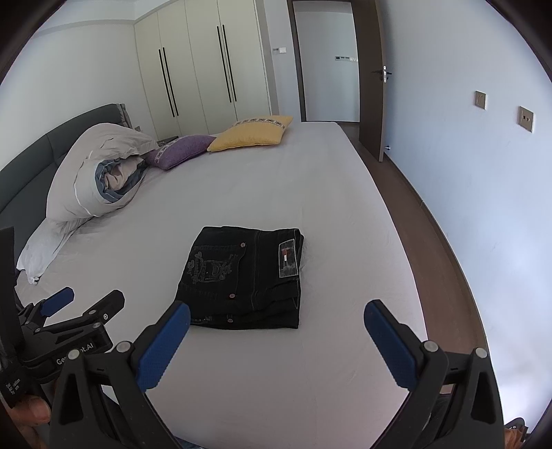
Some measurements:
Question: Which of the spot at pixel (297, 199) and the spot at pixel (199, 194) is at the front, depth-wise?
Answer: the spot at pixel (297, 199)

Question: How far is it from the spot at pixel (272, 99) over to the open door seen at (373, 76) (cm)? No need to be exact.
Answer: 130 cm

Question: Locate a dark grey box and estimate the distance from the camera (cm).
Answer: This photo doesn't show any dark grey box.

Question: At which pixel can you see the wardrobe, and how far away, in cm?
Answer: (206, 69), 178 cm

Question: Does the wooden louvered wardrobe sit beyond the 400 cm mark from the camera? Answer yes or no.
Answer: No wooden louvered wardrobe in view, so I can't say.

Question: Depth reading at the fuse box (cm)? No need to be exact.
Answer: The camera can't see the fuse box from here.

